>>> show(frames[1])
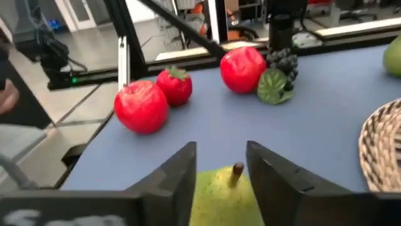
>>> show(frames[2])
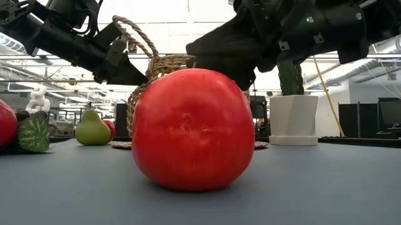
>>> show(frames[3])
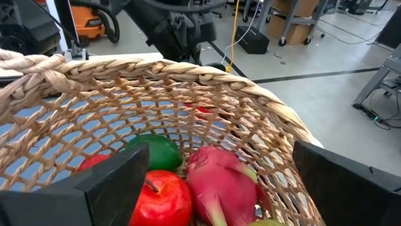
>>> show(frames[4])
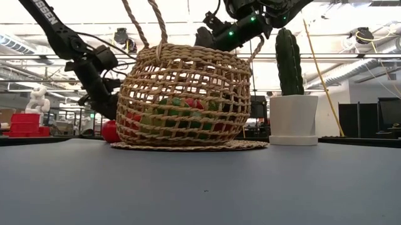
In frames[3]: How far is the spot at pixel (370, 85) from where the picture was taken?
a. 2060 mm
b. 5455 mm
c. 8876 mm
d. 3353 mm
a
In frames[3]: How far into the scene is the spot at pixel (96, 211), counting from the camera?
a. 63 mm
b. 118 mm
a
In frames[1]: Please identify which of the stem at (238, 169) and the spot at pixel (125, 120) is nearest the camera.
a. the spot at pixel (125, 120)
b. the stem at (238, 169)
b
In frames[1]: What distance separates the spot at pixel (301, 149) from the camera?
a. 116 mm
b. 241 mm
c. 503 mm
b
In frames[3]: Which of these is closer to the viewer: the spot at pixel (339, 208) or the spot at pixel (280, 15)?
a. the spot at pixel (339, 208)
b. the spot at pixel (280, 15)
a
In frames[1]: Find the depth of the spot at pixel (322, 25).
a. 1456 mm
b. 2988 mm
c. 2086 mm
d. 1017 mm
b
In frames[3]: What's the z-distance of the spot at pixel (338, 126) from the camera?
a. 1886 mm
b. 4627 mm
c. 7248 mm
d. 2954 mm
a
